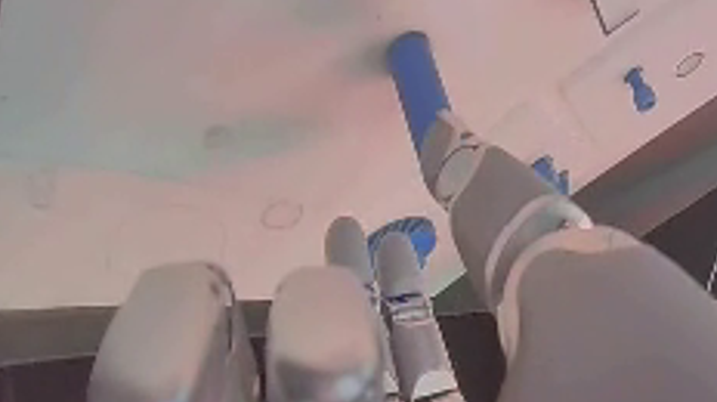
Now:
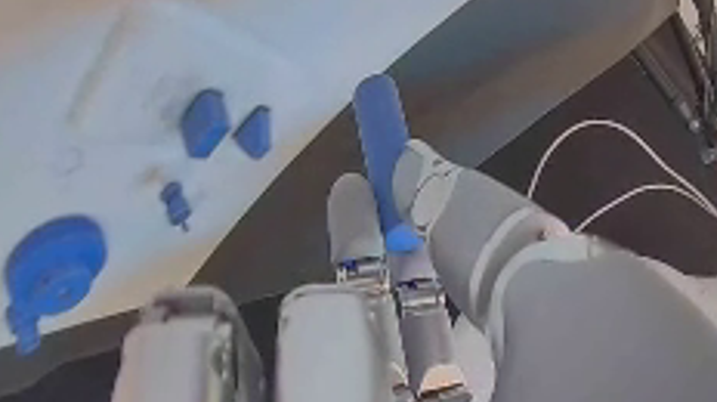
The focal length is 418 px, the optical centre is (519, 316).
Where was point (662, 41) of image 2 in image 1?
out of view
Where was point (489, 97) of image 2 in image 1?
[687, 175]
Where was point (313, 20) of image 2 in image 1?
[614, 122]
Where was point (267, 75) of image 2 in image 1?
[575, 153]
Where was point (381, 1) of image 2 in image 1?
[653, 113]
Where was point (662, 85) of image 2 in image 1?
out of view
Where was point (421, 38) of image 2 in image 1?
[663, 135]
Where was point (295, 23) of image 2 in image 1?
[605, 123]
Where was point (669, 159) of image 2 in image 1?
out of view
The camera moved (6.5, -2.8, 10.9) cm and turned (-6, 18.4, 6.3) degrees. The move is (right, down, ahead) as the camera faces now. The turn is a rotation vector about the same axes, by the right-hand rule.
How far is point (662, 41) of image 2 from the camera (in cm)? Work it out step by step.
Match in image 1: out of view, so can't triangulate
Depth by eye: about 67.1 cm
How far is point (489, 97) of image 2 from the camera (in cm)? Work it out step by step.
Match in image 1: (687, 175)
Lens distortion: too large to triangulate
Depth by eye: about 44.3 cm
